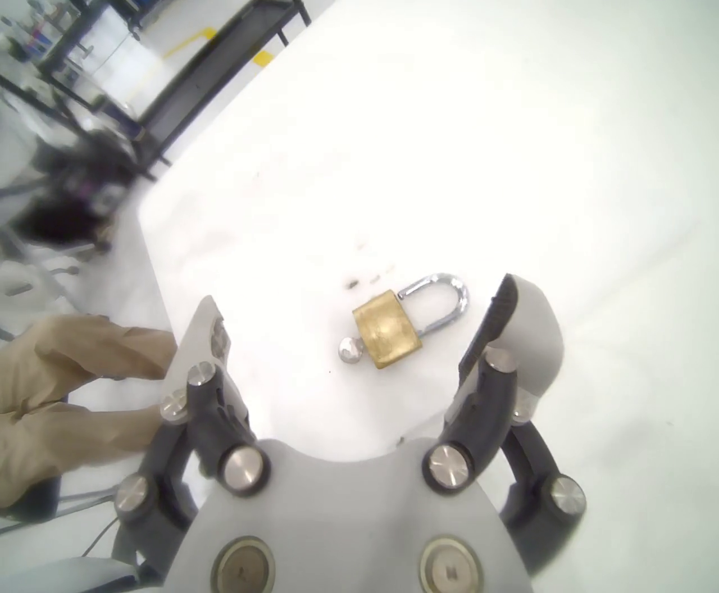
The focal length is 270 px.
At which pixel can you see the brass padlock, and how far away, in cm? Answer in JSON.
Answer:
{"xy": [387, 334], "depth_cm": 16.5}

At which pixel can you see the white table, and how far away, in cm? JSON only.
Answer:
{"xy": [505, 140], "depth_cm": 20.3}

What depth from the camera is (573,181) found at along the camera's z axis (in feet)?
0.574

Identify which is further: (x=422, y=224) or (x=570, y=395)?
(x=422, y=224)

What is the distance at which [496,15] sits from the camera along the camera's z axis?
0.245 m

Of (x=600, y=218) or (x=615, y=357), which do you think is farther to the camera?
(x=600, y=218)

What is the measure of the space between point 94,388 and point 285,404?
157.8 centimetres

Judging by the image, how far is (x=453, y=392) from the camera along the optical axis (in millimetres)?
166

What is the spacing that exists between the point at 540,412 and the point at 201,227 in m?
0.359

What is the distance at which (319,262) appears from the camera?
233mm

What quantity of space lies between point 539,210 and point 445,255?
69mm

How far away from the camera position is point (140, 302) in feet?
4.095

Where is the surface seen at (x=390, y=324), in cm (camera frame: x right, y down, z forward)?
(2.2, 2.5, 16.7)

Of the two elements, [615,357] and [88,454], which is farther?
[88,454]

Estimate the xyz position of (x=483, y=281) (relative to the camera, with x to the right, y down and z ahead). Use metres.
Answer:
(0.086, -0.002, 0.178)

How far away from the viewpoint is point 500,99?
0.216 meters

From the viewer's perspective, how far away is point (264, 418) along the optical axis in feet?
0.691

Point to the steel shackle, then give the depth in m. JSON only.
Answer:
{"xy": [444, 297], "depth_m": 0.185}

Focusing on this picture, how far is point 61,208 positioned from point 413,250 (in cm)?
201.7

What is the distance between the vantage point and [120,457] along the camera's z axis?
56.8 centimetres

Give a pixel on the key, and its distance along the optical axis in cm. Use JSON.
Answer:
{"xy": [352, 351], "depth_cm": 19.5}
